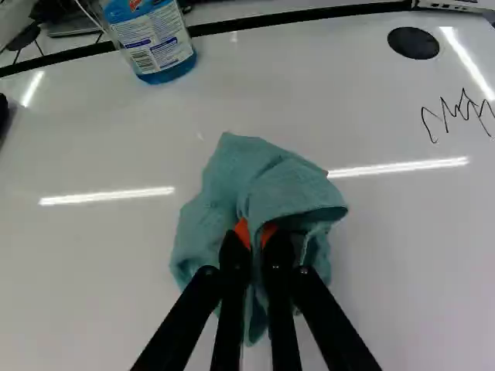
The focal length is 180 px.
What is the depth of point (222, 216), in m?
0.181
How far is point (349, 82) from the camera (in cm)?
29.8
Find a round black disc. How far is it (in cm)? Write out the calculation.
Position in the image: (414, 43)
Opposite edges: (387, 36), (440, 49)
Apparent size = sqrt((440 - 387)**2 + (49 - 36)**2) = 55 px
Physical size ~ 9.3 cm
Depth = focal length * physical size / apparent size = 180 * 9.3 / 55 = 30.4 cm
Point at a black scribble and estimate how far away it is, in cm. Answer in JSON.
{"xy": [456, 113], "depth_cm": 26.6}
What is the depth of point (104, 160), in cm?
27.6
